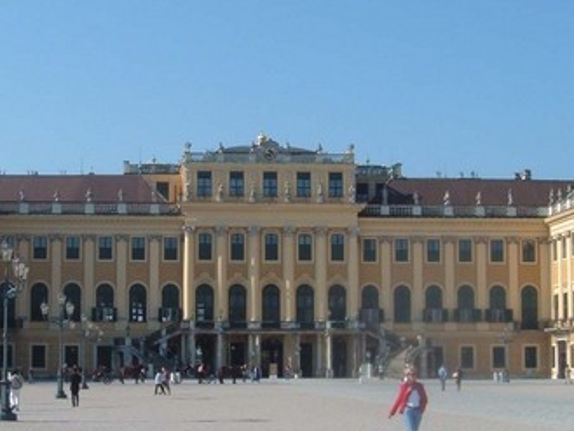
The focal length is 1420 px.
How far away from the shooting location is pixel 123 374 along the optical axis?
77.1 meters

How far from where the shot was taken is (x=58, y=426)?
106 ft

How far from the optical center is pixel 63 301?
214ft

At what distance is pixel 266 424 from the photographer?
1274 inches

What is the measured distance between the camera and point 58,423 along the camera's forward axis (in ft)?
112

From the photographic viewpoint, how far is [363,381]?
77311 millimetres

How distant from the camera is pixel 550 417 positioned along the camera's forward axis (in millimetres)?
34636
